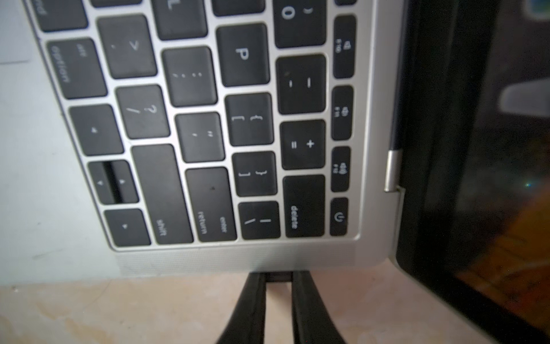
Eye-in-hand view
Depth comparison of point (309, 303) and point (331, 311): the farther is point (331, 311).
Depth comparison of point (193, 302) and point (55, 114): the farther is point (193, 302).
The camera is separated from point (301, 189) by 7.4 cm.
